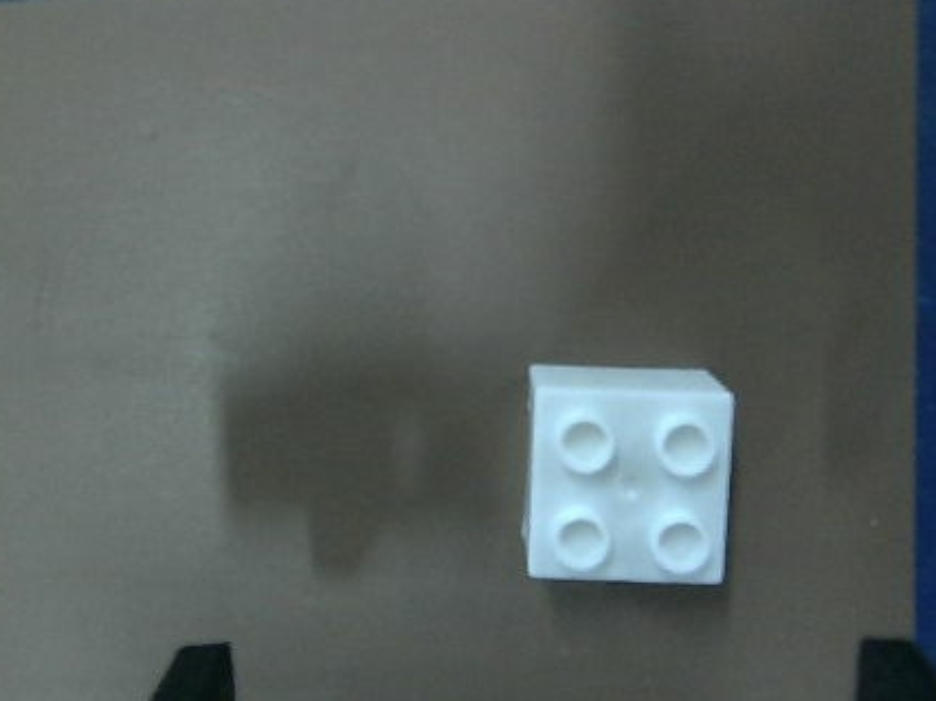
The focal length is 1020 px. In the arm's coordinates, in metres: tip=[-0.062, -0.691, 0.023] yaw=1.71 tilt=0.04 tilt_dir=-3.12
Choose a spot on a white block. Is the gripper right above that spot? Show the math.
White block: pixel (629, 453)
Going straight down, the gripper lands at: (539, 586)
Error right in the picture ~ 0.014 m
Error up in the picture ~ 0.029 m
Picture right, in the arm's axes = (cos(yaw), sin(yaw)) = (cos(1.71), sin(1.71)) = (-0.139, 0.990)
Picture up, in the arm's axes = (-sin(yaw), cos(yaw)) = (-0.990, -0.139)
Move = error right * picture right + error up * picture up = 0.014 * (-0.139, 0.990) + 0.029 * (-0.990, -0.139) = (-0.031, 0.010) m
Goal = tip + move = (-0.062, -0.691) + (-0.031, 0.010) = (-0.093, -0.681) m
Distance to move = sqrt((-0.031)**2 + 0.010**2) = 0.033 m
Lined up (within 0.02 m)? 0.033 >= 0.02, so no
